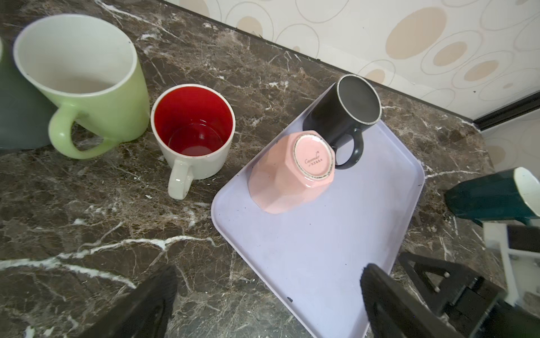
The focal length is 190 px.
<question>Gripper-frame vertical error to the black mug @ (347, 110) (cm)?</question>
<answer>3.9 centimetres up</answer>
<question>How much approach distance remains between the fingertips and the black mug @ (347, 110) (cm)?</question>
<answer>20.0 centimetres</answer>
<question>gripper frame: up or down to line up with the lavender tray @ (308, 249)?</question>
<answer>down</answer>
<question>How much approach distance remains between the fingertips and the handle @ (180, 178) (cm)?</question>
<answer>10.7 centimetres</answer>
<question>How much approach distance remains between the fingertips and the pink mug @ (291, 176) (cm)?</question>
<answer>10.4 centimetres</answer>
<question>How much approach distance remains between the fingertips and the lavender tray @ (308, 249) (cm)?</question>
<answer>13.8 centimetres</answer>
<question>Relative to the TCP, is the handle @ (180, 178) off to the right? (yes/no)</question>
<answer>no</answer>
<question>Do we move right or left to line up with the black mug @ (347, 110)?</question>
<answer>right</answer>
